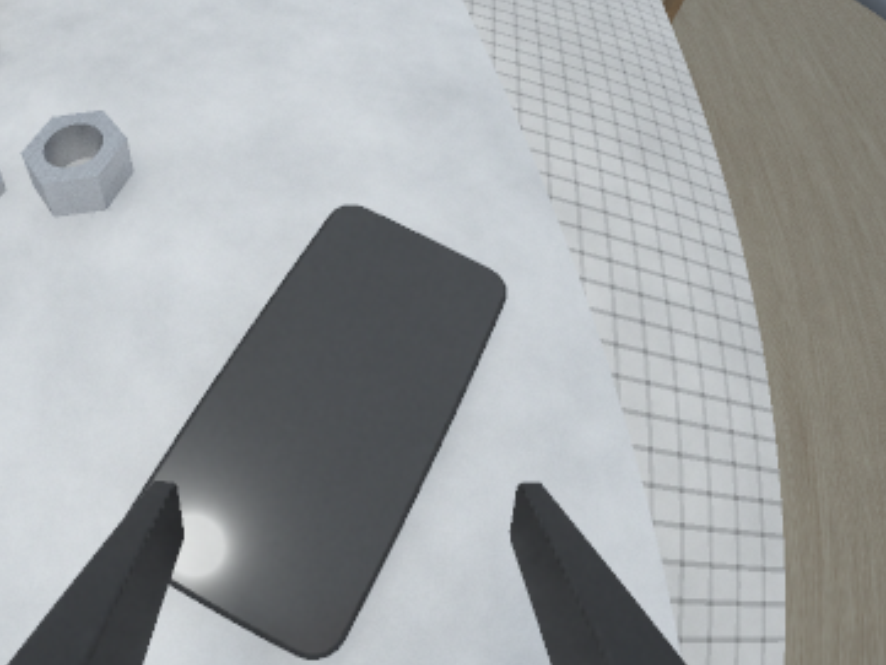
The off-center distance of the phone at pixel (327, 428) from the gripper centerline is 0.006 m to the left.
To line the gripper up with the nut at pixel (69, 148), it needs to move 0.116 m to the left.
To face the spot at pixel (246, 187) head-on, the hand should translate 0.041 m to the left and 0.057 m up.
